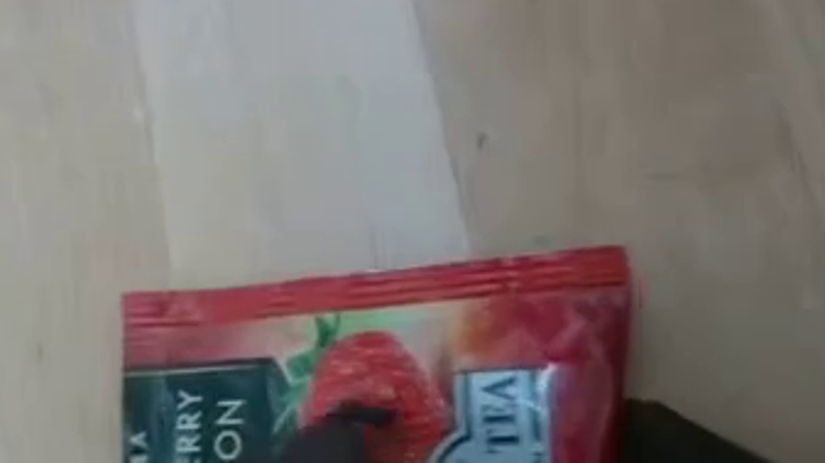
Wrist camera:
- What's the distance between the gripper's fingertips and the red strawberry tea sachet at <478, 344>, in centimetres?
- Roughly 2.7 cm
